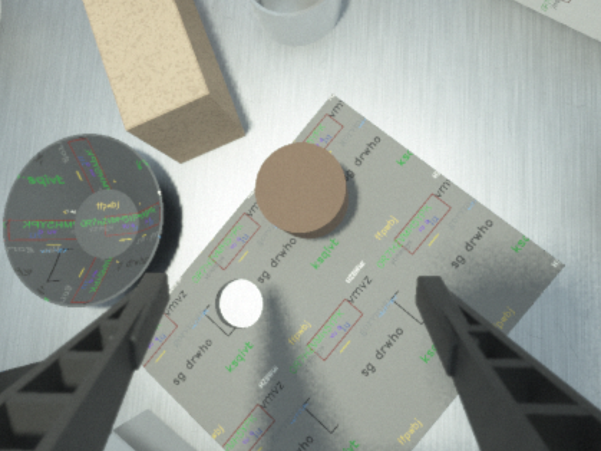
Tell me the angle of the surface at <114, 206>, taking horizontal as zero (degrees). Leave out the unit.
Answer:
0
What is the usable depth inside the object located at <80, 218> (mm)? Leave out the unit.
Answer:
27
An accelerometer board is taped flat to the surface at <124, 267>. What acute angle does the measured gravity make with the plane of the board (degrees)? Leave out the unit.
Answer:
42
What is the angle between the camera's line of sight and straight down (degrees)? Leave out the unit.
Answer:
9
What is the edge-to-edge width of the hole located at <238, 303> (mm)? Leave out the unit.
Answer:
25
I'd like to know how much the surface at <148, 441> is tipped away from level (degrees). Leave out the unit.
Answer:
90
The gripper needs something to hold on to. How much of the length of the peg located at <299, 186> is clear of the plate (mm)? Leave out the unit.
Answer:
37
